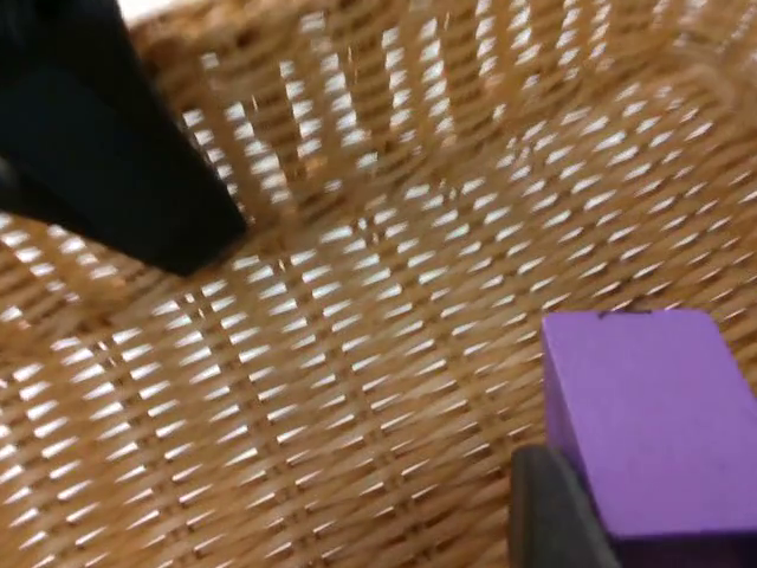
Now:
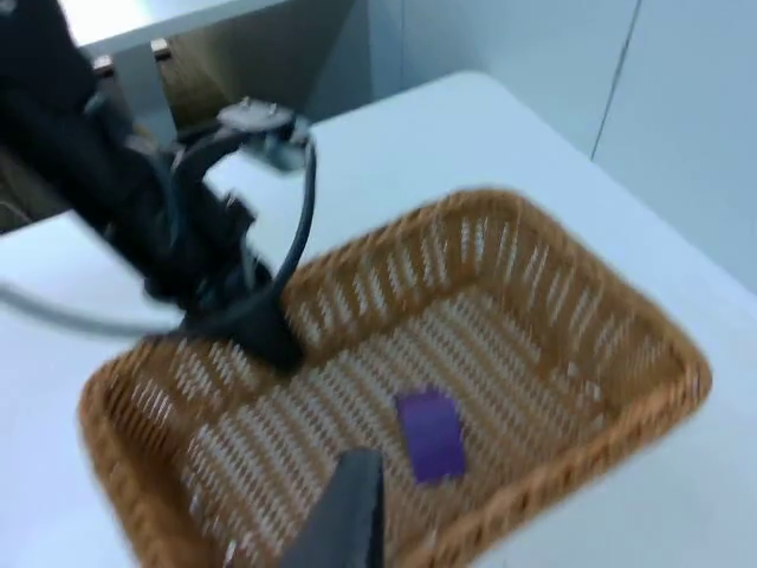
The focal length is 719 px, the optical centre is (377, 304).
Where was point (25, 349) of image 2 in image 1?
out of view
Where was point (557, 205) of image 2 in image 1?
out of view
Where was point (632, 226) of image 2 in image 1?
out of view
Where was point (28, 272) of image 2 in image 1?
out of view
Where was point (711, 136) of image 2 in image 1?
out of view
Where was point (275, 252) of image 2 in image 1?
out of view
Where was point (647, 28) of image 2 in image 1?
out of view
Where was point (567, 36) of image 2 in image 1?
out of view
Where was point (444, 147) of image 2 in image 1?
out of view
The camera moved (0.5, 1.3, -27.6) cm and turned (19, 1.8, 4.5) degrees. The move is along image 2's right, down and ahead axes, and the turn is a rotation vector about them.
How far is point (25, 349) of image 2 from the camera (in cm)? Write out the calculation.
Same point in image 1: out of view, so can't triangulate
Estimated depth ≈ 65.4 cm
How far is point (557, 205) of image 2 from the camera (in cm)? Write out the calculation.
Same point in image 1: out of view, so can't triangulate
Estimated depth ≈ 77.6 cm
